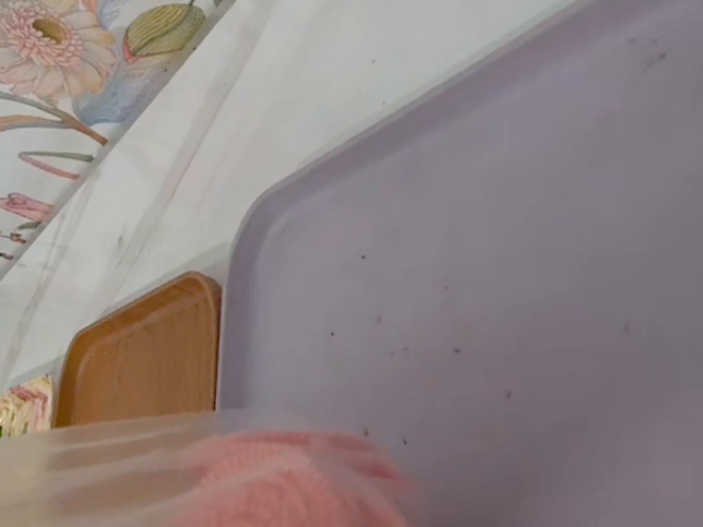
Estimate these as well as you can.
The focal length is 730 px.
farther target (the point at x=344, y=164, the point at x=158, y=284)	the point at x=158, y=284
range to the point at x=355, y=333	24.2 cm
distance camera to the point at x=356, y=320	24.4 cm
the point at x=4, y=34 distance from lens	45.2 cm
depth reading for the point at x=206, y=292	32.3 cm
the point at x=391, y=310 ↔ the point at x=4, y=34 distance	35.8 cm
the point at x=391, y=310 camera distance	23.0 cm
